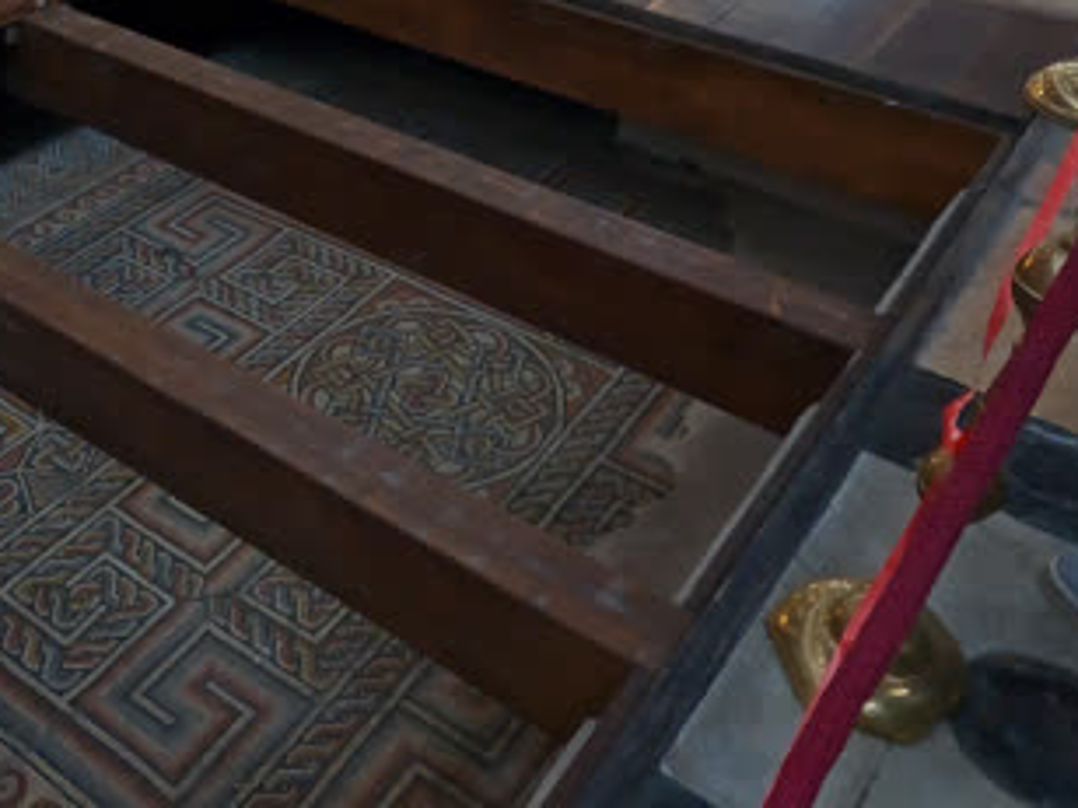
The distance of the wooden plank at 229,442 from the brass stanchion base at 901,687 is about 119 cm.
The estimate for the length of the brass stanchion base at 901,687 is 29 cm.
